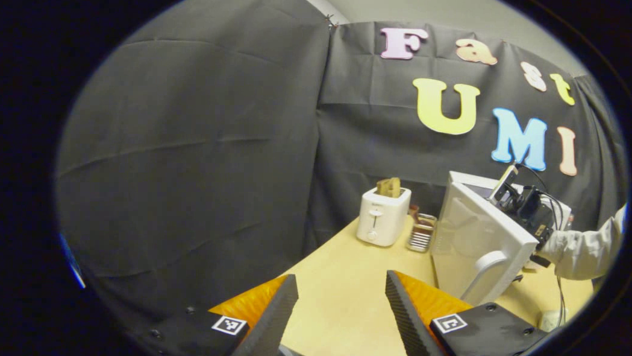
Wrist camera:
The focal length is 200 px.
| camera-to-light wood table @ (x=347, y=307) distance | 321 mm |
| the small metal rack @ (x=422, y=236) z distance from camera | 532 mm |
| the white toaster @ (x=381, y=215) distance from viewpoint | 562 mm |
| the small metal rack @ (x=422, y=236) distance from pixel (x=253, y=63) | 969 mm |
